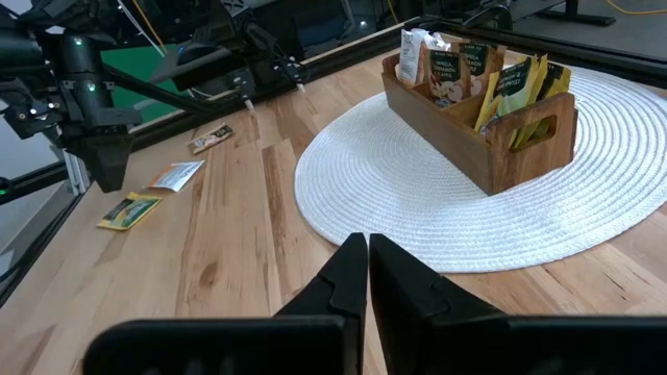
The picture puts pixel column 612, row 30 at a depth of two thousand two hundred six millimetres.
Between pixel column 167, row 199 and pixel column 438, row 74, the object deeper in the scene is pixel column 167, row 199.
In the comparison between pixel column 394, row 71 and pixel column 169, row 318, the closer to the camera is pixel column 169, row 318.
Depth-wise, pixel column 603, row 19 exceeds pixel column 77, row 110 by one thousand nine hundred sixty-three millimetres.
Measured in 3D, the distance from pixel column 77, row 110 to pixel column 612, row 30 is two thousand nine hundred twenty-three millimetres.
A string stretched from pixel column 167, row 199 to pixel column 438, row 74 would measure three hundred seventy-six millimetres.
